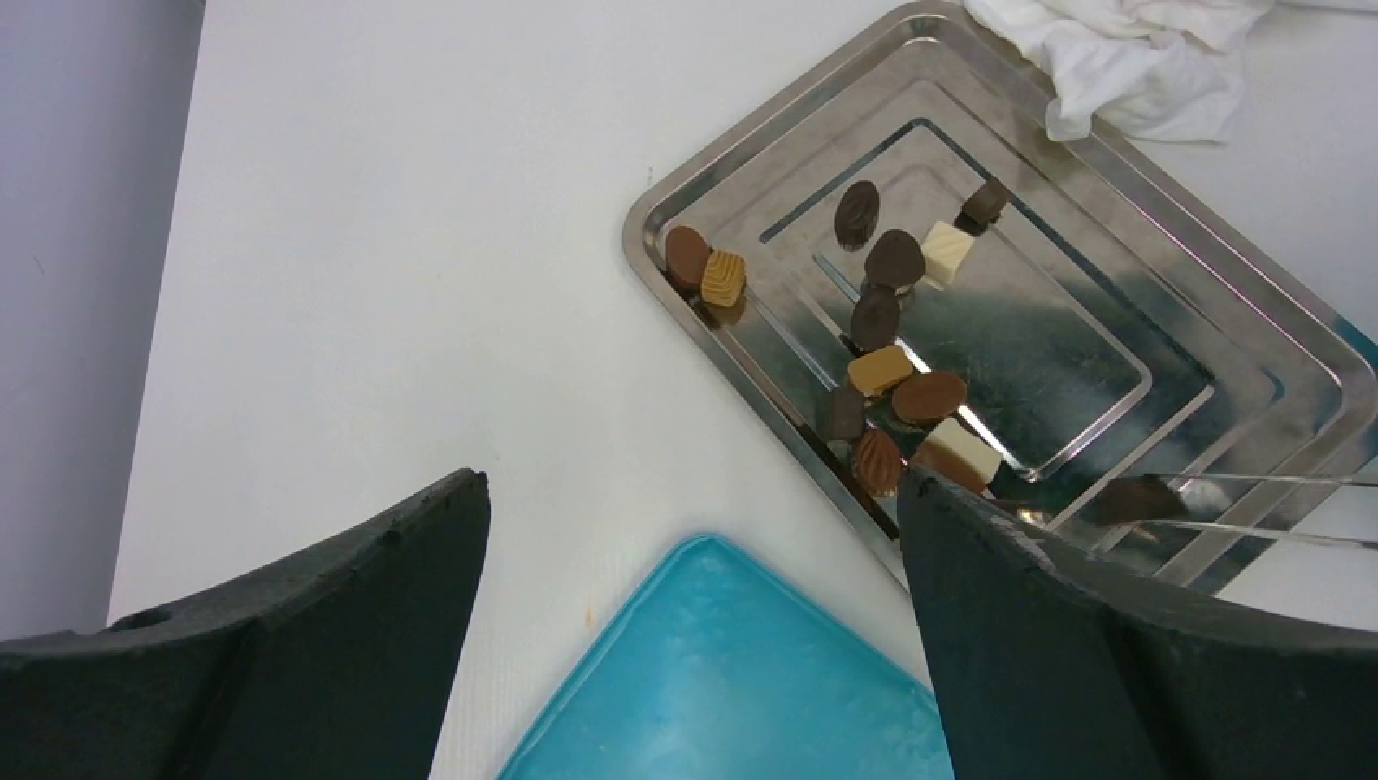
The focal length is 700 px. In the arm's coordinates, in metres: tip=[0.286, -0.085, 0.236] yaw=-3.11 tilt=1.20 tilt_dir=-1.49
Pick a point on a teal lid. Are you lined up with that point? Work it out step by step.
Teal lid: at (732, 684)
Spot straight below the gripper: (750, 559)
Error right in the image: about -0.011 m
Error up in the image: about -0.061 m
Image right, in the arm's axes = (cos(yaw), sin(yaw)) = (cos(-3.11), sin(-3.11)) = (-1.000, -0.032)
Image up, in the arm's axes = (-sin(yaw), cos(yaw)) = (0.032, -1.000)
Move = error right * image right + error up * image up = -0.011 * (-1.000, -0.032) + (-0.061) * (0.032, -1.000) = (0.009, 0.061) m
Target = tip + move = (0.286, -0.085) + (0.009, 0.061) = (0.295, -0.024) m
Distance to move = sqrt(0.009^2 + 0.061^2) = 0.062 m
Lined up (within 0.02 m)? 0.062 >= 0.02, so no
